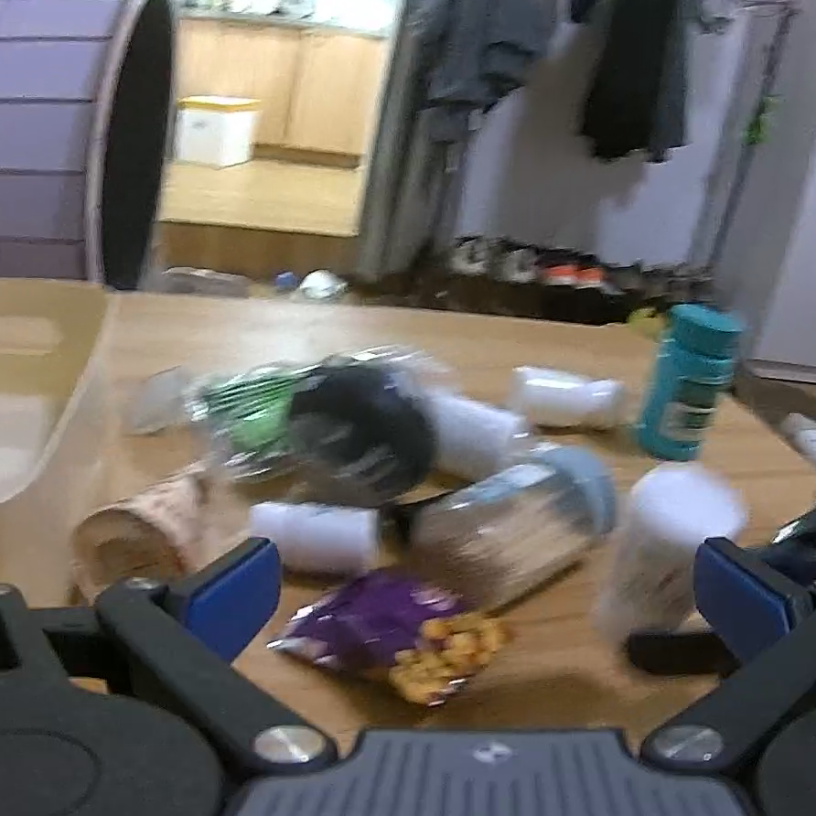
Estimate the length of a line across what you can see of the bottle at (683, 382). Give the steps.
Actual size ≈ 4.4 cm
Opposite edges: (652, 373), (721, 393)
Size in the image = √((721 - 652)² + (393 - 373)²) = 72 px
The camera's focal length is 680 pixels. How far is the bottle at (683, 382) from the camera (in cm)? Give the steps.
Depth = focal length × actual size / size in the image = 680 × 4.4 / 72 = 41.6 cm
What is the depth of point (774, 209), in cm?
208.5
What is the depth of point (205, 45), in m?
3.02
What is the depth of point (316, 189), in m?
2.78
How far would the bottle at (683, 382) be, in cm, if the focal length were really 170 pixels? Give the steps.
Depth = focal length × actual size / size in the image = 170 × 4.4 / 72 = 10.4 cm
